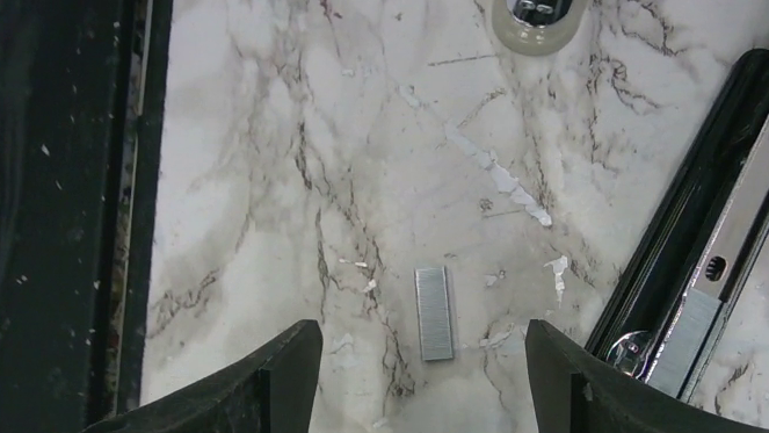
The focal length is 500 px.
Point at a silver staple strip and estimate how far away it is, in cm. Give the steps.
Position in the image: (430, 276)
Opposite edges: (430, 268), (437, 359)
Size in the image = √((437 - 430)² + (359 - 268)²) = 91 px
Real size ≈ 3.6 cm
Depth = focal length · real size / size in the image = 500 · 3.6 / 91 = 19.8 cm
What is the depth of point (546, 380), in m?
0.12
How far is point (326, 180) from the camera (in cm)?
21.6
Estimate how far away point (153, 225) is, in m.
0.22
